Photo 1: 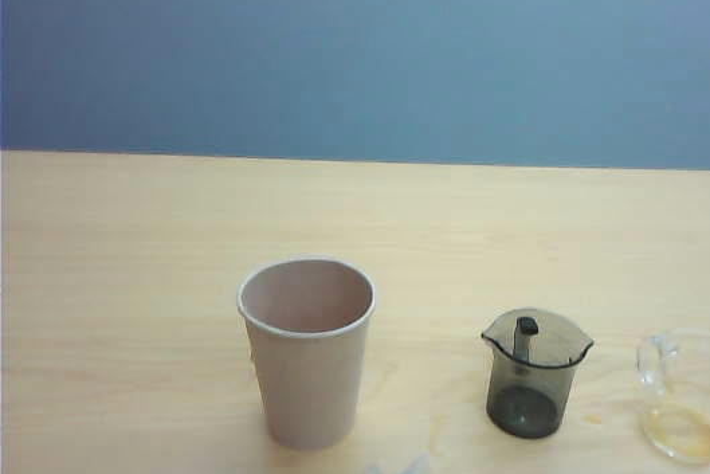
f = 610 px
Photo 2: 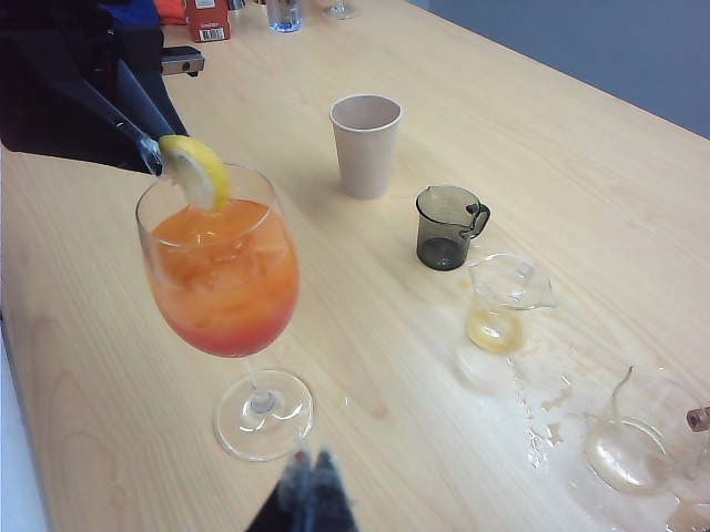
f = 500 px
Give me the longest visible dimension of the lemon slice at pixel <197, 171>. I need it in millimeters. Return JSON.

{"value_mm": 42}

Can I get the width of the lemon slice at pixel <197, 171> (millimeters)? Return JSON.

{"value_mm": 24}

